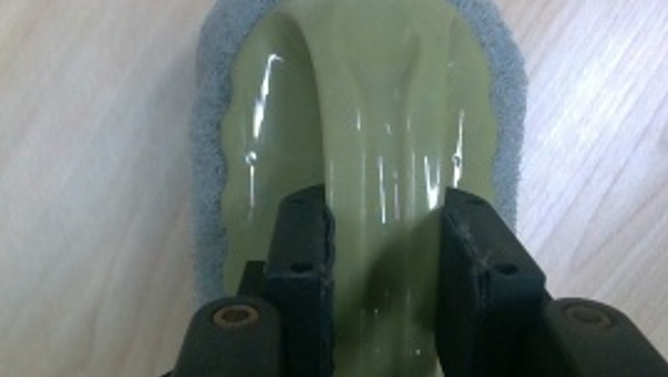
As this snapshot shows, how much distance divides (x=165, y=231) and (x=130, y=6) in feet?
0.248

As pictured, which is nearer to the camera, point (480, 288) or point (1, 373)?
point (480, 288)

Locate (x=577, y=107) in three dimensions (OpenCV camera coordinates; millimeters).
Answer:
(79, -26, 178)

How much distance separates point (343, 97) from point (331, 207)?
19 mm

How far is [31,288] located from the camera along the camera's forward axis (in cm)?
18.4

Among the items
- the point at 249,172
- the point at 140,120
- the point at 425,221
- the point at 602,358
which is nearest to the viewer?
the point at 602,358

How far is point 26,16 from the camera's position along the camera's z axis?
0.181 m

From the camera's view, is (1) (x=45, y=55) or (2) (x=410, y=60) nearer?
(2) (x=410, y=60)

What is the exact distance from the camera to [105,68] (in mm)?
181

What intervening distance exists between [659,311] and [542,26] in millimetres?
103

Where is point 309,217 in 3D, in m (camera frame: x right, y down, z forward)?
(-0.004, 0.005, 0.093)

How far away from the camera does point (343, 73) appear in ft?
0.319

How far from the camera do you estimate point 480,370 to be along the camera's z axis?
0.260 ft

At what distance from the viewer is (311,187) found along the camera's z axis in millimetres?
109

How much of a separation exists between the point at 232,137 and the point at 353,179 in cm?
3.8

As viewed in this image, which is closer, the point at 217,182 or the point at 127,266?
the point at 217,182

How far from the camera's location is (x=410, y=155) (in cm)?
9.7

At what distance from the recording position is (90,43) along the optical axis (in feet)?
0.593

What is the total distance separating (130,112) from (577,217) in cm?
15.3

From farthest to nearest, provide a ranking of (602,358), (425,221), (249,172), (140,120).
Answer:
(140,120) → (249,172) → (425,221) → (602,358)

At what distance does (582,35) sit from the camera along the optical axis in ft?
0.580

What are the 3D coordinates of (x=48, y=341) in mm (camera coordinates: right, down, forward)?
(-100, 53, 185)

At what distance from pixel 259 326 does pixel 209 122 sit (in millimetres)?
75
